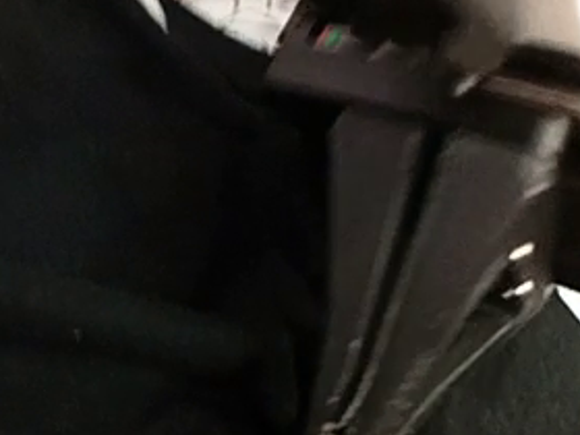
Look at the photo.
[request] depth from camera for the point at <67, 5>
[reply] 207 mm
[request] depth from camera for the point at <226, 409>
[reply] 162 mm
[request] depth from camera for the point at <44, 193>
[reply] 168 mm
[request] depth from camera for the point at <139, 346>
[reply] 157 mm
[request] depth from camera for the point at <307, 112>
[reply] 165 mm
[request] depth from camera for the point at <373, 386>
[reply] 137 mm
